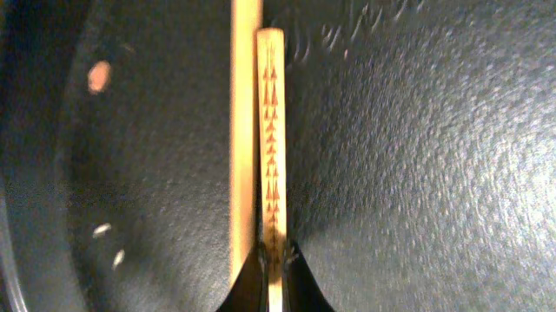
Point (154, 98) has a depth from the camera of 9.9 cm.
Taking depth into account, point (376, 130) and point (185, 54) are 6.7 cm apart.
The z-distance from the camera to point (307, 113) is 9.1 cm.
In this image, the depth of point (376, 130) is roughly 8.8 cm.
